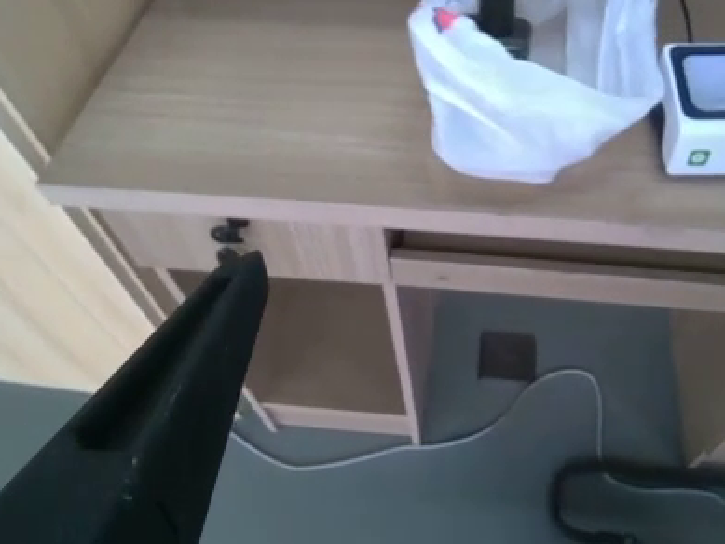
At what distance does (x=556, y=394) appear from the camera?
107.6 cm

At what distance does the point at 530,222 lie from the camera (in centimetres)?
49.4

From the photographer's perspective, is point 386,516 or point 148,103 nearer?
point 148,103

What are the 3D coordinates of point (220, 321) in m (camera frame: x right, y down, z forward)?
(-0.024, 0.009, 0.111)

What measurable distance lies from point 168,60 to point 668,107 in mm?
486

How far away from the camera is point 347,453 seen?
3.542 ft

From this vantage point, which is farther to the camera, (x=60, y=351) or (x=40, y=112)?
(x=60, y=351)

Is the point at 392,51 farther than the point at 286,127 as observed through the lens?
Yes

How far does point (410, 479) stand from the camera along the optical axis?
1.034 m

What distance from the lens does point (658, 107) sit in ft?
1.714

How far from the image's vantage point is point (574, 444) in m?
1.021

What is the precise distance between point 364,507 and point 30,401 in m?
0.685

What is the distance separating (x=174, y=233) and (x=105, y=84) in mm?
166

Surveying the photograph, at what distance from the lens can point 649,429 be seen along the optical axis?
1015mm

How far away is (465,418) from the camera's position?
3.534ft

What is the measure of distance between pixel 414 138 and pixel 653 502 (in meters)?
0.787

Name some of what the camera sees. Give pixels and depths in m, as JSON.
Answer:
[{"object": "shopping bag", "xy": [530, 77], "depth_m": 0.440}, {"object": "pump bottle", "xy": [500, 2], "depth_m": 0.465}, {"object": "scanner", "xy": [720, 107], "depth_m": 0.469}]

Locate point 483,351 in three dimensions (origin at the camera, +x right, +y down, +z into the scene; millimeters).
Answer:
(233, 151, 1145)
